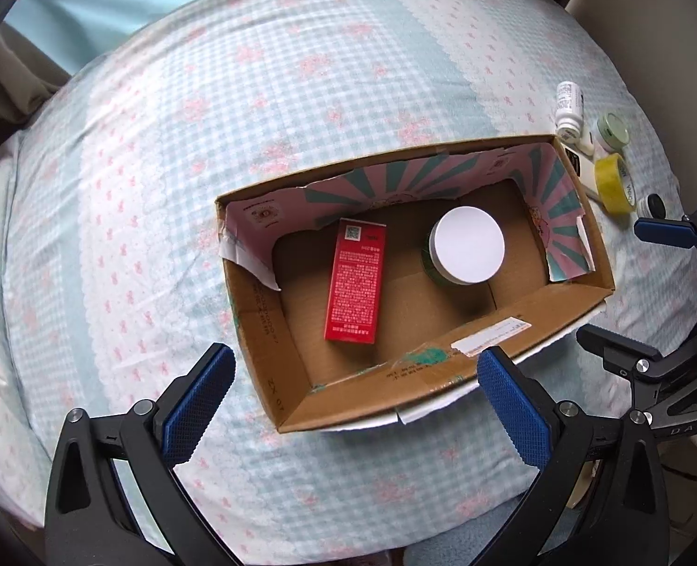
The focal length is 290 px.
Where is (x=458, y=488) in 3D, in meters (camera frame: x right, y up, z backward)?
(0.124, -0.233, -0.246)

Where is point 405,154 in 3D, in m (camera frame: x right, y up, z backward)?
(0.043, 0.098, -0.199)

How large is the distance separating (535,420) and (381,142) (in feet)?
1.032

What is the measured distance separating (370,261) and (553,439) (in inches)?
7.97

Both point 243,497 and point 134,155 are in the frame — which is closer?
point 243,497

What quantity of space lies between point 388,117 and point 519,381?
0.326 m

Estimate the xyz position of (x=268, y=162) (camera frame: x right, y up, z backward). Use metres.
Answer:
(-0.098, 0.146, -0.320)

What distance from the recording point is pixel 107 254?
351mm

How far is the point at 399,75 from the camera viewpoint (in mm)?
310

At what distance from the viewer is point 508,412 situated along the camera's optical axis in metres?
0.078

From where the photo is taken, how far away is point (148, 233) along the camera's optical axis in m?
0.338

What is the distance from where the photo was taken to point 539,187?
0.252 meters

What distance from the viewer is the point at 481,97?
0.958ft

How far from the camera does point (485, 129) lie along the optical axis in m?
0.288

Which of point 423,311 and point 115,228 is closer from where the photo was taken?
point 423,311

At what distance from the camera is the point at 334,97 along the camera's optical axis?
318 millimetres

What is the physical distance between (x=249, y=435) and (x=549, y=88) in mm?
635

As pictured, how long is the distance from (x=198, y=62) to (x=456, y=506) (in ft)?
2.613

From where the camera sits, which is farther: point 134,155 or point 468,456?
point 134,155

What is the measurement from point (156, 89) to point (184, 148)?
0.219 metres

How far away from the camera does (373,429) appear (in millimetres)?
269
